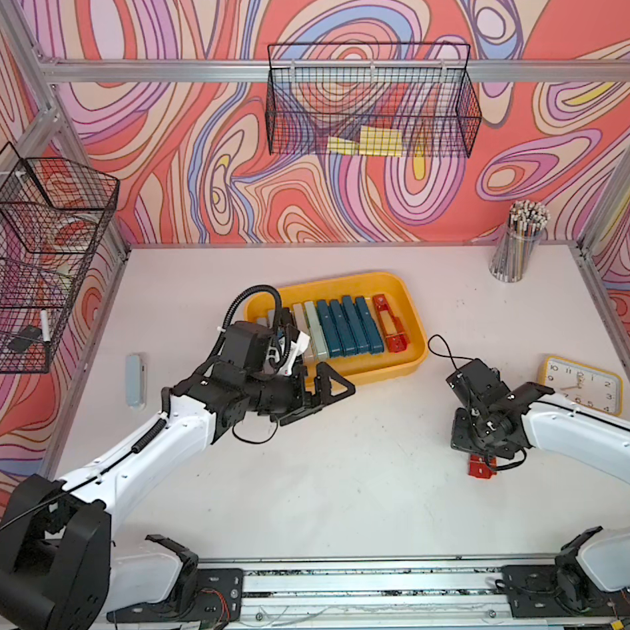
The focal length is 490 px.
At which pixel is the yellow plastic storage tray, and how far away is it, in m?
(405, 292), 1.057 m
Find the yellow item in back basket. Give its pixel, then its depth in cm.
(369, 136), 92.5 cm
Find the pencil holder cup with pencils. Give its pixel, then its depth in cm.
(527, 220), 102.6 cm
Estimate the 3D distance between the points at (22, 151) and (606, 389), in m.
1.164
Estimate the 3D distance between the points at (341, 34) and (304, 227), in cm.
46.9
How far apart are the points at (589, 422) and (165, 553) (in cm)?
55.1
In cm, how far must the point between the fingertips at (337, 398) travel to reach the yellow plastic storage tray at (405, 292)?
34.1
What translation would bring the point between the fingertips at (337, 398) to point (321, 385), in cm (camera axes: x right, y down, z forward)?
-2.3, -3.8, -9.2
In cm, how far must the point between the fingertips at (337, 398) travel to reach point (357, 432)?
15.3
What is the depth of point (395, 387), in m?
0.971
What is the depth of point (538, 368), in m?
0.995
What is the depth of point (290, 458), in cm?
89.4
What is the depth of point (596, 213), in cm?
122.2
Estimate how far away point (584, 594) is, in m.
0.663
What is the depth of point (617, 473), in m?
0.521
